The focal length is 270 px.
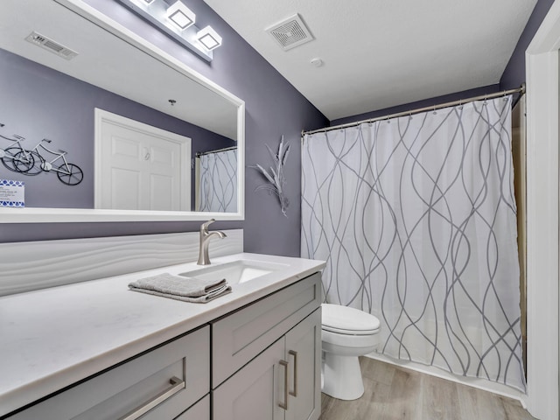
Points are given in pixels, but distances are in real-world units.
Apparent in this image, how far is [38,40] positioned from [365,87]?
2.18 m

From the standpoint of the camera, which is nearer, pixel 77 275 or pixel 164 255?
pixel 77 275

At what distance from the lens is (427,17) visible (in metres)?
1.56

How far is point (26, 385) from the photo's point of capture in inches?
15.2

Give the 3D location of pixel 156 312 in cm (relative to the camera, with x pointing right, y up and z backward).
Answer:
(-30, -25, -66)

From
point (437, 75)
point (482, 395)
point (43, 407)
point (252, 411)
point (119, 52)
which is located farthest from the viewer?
point (437, 75)

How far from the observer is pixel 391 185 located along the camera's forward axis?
203cm

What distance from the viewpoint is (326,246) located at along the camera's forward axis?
228 centimetres

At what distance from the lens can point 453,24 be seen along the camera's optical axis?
1605 millimetres

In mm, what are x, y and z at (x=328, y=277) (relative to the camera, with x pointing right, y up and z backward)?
(412, -575, -2273)

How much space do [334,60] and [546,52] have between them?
1.17 m

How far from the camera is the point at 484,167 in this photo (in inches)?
68.2

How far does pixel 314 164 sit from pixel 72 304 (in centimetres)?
198

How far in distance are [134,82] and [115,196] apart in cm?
49

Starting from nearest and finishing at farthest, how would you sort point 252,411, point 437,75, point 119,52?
point 252,411, point 119,52, point 437,75

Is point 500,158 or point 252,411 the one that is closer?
point 252,411

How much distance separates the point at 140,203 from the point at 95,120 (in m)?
0.35

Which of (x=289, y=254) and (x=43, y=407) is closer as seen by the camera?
(x=43, y=407)

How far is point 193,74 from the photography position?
137 centimetres

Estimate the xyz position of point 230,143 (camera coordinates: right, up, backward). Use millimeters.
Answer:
(-298, 399, -1619)

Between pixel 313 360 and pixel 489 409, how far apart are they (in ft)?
3.80

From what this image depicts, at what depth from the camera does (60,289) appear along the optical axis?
0.85m

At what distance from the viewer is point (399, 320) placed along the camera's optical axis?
1.98 meters
